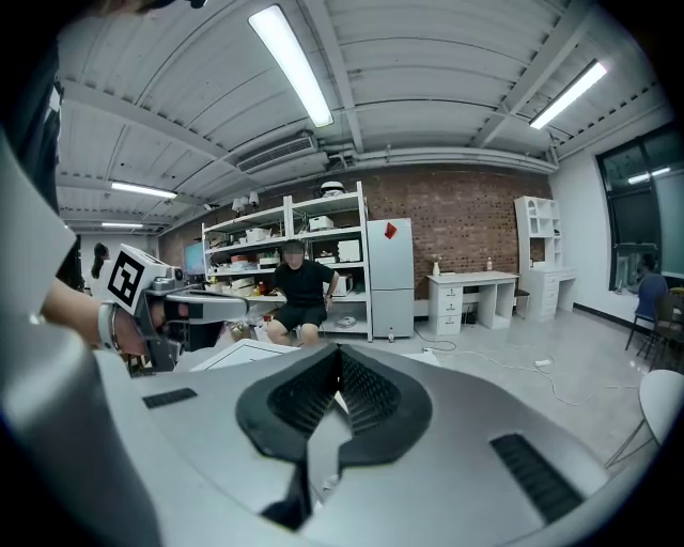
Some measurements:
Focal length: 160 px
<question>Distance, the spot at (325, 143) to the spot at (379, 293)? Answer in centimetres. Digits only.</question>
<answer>233.6</answer>
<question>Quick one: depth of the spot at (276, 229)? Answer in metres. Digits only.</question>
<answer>2.781</answer>
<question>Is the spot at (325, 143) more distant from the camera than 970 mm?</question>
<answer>yes</answer>
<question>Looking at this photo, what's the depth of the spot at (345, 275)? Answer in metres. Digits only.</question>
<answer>2.318</answer>
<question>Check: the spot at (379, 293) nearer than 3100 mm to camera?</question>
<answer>yes</answer>
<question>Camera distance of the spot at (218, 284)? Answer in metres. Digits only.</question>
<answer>2.540</answer>
